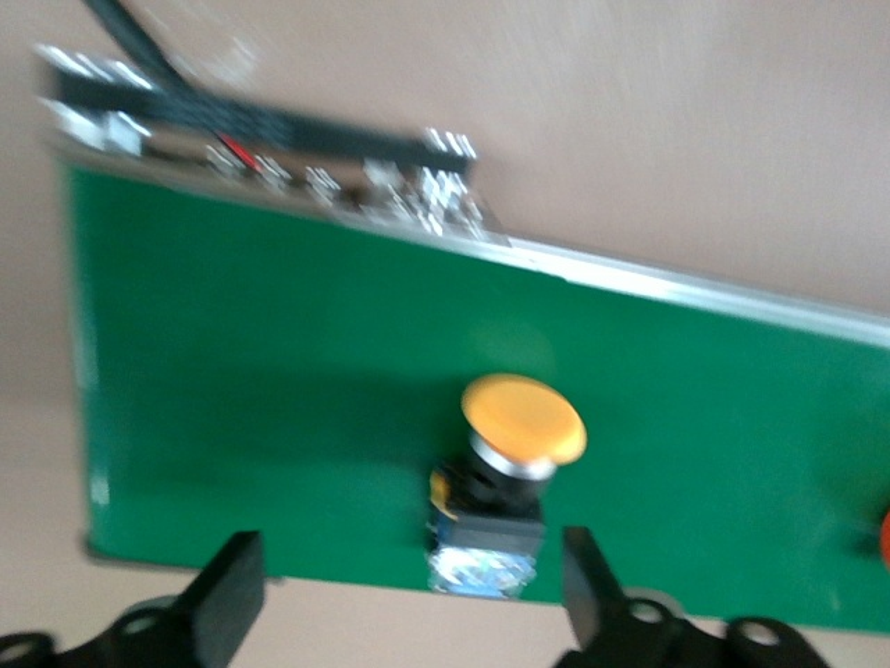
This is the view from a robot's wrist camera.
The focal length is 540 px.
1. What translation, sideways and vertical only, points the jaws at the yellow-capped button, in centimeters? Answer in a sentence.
In the plane at right angles to the fingers, the tool must move to align with the yellow-capped button by 3.4 cm right and 3.4 cm up.
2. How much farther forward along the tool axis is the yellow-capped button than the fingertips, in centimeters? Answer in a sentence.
In the gripper's forward direction, the gap from the tips to the yellow-capped button measures 2.2 cm.
